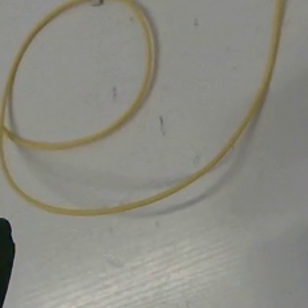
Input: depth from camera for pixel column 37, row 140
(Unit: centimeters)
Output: Around 32.5cm
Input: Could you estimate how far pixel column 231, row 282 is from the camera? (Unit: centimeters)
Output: Around 26.3cm
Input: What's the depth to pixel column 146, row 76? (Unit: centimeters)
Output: Around 30.1cm
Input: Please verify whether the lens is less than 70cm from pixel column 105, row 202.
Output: Yes
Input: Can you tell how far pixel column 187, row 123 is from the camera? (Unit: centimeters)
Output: Around 28.9cm
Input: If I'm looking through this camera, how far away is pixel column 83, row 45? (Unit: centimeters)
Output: Around 32.6cm
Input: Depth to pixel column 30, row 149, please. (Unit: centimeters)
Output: Around 32.7cm
